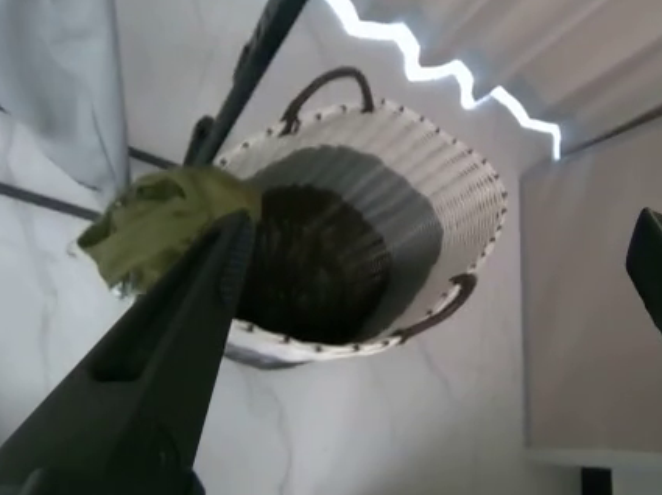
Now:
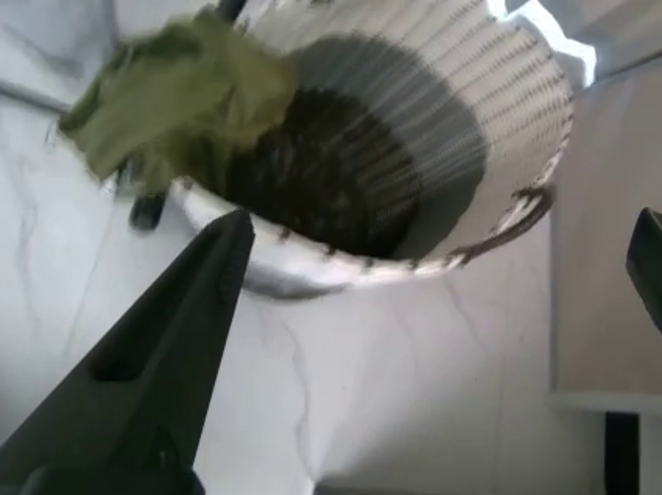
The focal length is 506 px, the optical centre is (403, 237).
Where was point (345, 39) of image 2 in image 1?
[316, 148]
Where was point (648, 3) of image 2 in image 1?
[602, 87]
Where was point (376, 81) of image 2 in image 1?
[346, 177]
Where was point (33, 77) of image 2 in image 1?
[60, 188]
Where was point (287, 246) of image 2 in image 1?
[256, 333]
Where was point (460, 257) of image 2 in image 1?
[397, 338]
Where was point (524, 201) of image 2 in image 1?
[455, 287]
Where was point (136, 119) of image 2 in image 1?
[137, 243]
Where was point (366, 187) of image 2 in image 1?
[345, 264]
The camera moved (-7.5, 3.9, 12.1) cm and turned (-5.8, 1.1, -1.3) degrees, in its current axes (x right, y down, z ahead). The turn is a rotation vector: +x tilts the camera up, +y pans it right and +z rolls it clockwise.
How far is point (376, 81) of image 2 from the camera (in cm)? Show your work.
Match in image 1: (346, 177)
Lens distortion: small
With the camera's turn undone = (346, 177) rotated by (5.8, -1.1, 1.3) degrees = (337, 123)
Disparity in y = 123 − 81 = 42 px
Pixels from centre = 123 − 237 = -114 px
Depth = (focal length × move down − pixels from centre × move ahead) / disparity = (506 × 3.9 − (-114) × 12.1) / 42 = (1973.4 − (-1379.4)) / 42 = 3352.8 / 42 = 79.8 cm
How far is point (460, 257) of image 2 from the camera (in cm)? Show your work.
Match in image 1: (397, 338)
Lens distortion: small
With the camera's turn undone = (397, 338) rotated by (5.8, -1.1, 1.3) degrees = (386, 285)
Disparity in x = 386 − 460 = -74 px
Pixels from centre = 386 − 403 = -17 px
Depth = (focal length × move right − pixels from centre × move ahead) / disparity = (506 × (-7.5) − (-17) × 12.1) / (-74) = (-3795 − (-205.7)) / (-74) = -3589.3 / (-74) = 48.5 cm
